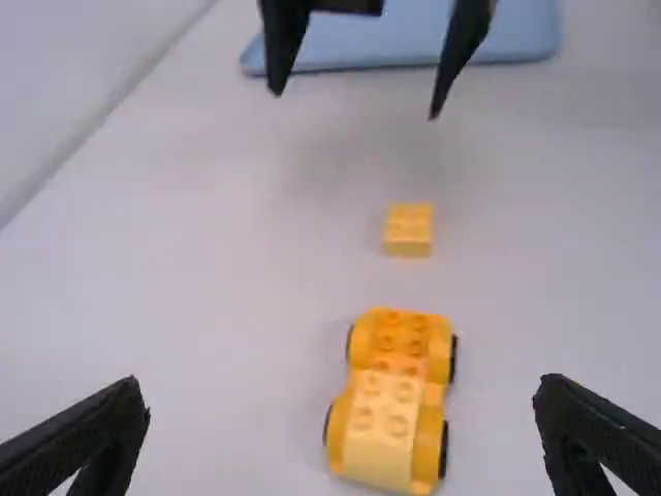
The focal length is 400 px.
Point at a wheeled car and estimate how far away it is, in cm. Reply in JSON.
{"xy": [399, 397], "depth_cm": 19.4}
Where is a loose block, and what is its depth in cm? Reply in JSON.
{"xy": [409, 228], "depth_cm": 28.1}
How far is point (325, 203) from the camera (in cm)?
34.5
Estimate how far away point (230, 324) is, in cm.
28.6
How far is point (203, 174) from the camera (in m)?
0.404
